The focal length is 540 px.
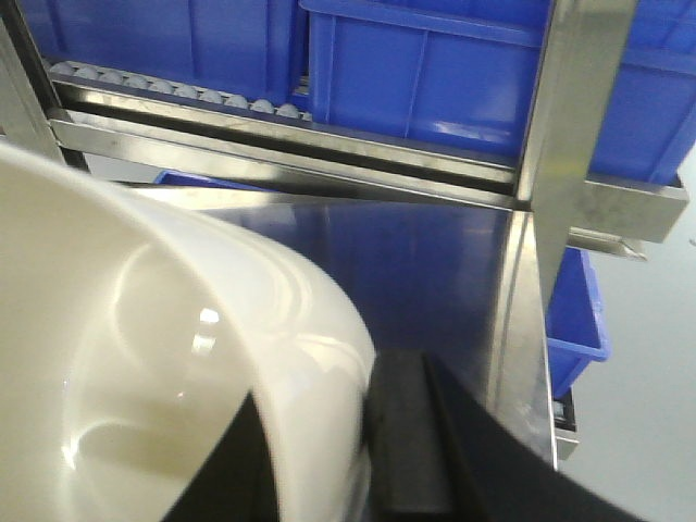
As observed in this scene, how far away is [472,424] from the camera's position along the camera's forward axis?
8.5 centimetres

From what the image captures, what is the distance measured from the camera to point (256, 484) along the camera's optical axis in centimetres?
7.4

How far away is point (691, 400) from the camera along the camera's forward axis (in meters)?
1.258

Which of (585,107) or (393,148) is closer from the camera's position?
(585,107)

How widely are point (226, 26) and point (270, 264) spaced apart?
25.04 inches

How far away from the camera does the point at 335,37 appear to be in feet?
1.948

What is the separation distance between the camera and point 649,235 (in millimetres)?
629

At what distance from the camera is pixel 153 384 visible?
0.164 metres

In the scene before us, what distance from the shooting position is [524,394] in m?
0.404

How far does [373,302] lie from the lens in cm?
48.5

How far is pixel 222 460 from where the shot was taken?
0.078 m

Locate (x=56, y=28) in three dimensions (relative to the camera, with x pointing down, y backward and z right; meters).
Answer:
(-0.283, -0.717, -0.386)

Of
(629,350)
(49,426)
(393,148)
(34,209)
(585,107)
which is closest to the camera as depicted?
(34,209)

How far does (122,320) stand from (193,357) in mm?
24

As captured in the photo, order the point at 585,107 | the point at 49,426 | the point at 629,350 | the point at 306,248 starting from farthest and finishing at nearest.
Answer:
the point at 629,350 > the point at 306,248 > the point at 585,107 > the point at 49,426

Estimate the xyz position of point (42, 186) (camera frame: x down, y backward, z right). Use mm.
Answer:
(-13, -132, -74)

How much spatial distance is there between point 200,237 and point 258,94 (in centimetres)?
65.8

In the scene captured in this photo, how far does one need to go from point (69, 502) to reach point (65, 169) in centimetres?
10.4

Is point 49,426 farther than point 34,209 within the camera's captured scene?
Yes

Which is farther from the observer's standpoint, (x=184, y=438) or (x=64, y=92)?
(x=64, y=92)

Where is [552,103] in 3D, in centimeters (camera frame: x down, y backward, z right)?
(-13.0, -50.8, 19.4)

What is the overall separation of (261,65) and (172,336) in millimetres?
597

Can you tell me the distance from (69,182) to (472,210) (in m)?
0.536
